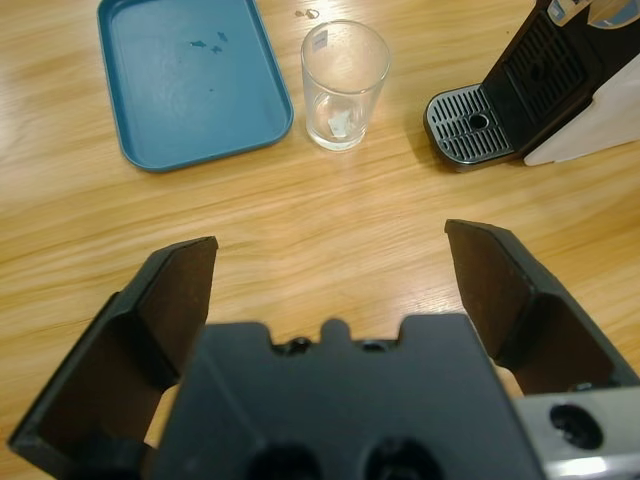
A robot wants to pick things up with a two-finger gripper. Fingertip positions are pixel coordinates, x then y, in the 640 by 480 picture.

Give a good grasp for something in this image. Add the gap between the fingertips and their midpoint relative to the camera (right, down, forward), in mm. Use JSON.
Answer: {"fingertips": [[292, 89], [386, 106]], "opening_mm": 90, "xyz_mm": [12, -151, 279]}

